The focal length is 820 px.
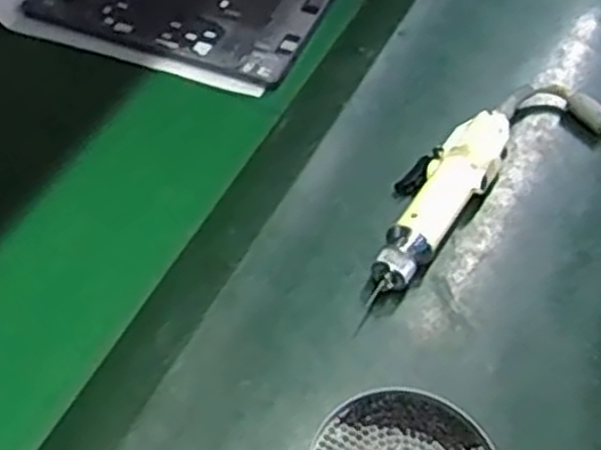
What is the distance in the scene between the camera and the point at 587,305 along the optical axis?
569 millimetres

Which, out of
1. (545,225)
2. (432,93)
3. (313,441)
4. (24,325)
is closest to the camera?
(313,441)

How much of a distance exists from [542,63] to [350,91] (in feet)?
0.587

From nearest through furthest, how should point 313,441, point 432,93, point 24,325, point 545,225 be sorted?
point 313,441, point 24,325, point 545,225, point 432,93

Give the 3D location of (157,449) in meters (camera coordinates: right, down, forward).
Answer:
(-0.085, 0.134, 0.487)

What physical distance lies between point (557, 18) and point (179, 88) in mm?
353

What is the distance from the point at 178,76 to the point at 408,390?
34.2 cm

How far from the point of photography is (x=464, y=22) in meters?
0.730

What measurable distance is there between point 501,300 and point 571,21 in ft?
1.053

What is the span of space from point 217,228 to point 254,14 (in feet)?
0.832

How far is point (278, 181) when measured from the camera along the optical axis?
0.614m

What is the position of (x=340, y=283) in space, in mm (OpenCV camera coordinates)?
(27, 40, 562)

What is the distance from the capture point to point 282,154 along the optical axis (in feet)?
2.078

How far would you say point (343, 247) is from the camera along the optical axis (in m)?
0.581

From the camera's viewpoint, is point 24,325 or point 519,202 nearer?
point 24,325

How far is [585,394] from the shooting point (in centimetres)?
53.3

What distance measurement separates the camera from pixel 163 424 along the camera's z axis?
1.628 feet

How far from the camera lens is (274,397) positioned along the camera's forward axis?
0.512 metres

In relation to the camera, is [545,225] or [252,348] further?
[545,225]

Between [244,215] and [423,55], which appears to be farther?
[423,55]

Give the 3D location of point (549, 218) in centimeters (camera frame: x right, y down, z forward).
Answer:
(18.5, -0.5, 61.3)

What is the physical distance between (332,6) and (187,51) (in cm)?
13.9

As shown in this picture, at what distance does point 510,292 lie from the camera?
572 millimetres
